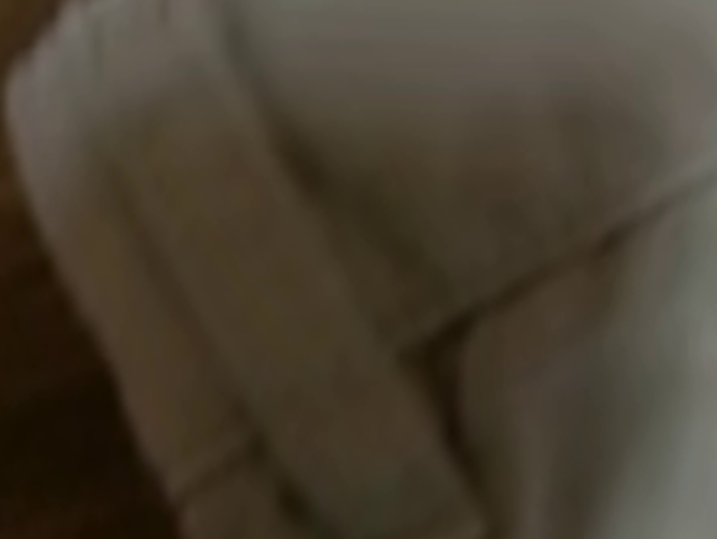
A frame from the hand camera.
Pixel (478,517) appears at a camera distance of 0.111 metres.
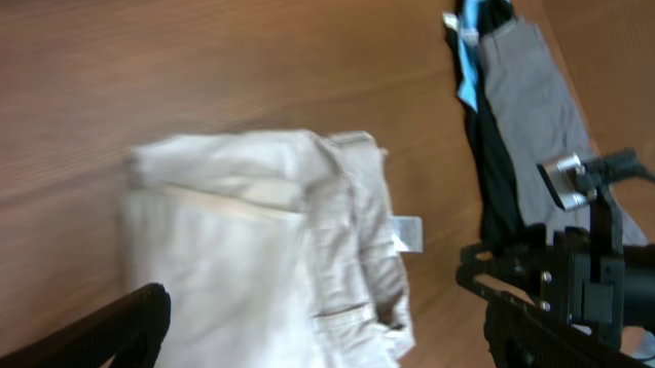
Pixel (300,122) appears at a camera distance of 0.388 metres.
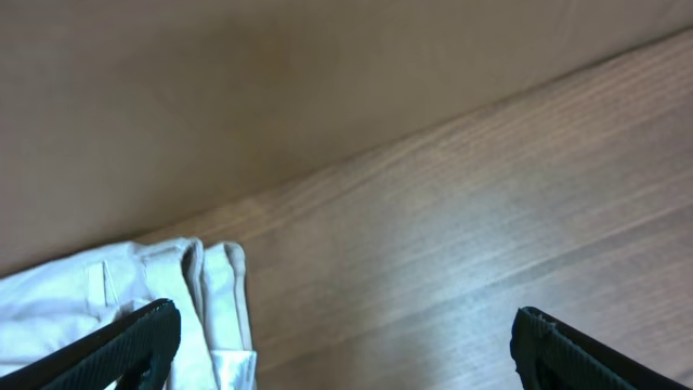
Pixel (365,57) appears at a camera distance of 0.238 metres.
